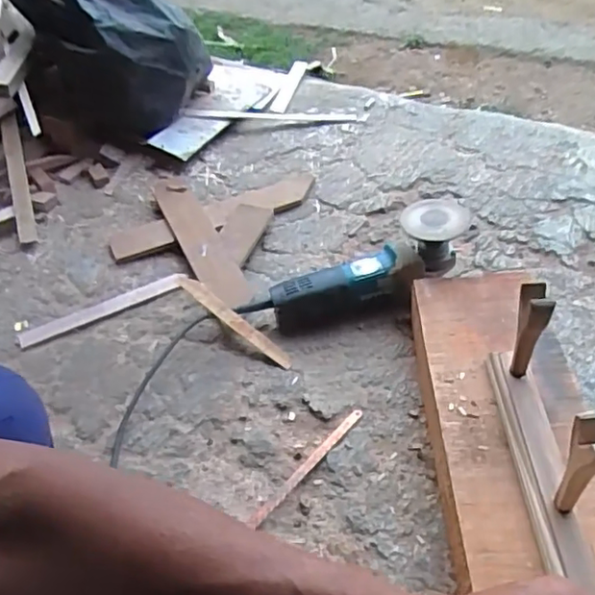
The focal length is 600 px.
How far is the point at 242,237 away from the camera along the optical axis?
93.0 centimetres

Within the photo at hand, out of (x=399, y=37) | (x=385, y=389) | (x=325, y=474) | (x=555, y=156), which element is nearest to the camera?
(x=325, y=474)

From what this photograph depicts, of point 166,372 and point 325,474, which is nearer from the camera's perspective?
point 325,474

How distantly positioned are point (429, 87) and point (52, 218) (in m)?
1.000

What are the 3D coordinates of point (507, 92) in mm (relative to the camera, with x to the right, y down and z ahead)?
(510, -497, 1482)

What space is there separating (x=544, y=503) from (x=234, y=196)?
71.9 cm

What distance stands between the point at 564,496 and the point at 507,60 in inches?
54.25

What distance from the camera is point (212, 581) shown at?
0.921 feet

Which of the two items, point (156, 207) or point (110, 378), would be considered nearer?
point (110, 378)

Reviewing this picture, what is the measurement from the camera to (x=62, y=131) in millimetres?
1114

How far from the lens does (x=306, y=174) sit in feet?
3.459

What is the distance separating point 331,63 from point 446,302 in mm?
1127

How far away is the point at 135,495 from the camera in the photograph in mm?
286

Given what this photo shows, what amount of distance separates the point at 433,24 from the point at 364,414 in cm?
148.5

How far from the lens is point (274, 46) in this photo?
1.777 metres

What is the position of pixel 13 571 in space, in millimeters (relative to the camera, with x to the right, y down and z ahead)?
(-129, 125, 267)

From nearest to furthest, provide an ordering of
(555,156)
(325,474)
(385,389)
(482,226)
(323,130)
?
1. (325,474)
2. (385,389)
3. (482,226)
4. (555,156)
5. (323,130)

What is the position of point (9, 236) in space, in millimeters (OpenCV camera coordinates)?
(-474, -99, 990)

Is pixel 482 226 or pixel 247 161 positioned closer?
pixel 482 226

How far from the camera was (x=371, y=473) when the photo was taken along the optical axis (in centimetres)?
64.0

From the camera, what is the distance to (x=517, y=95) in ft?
4.837

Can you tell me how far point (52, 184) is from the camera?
1.077 m

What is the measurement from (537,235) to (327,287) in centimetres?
35.6
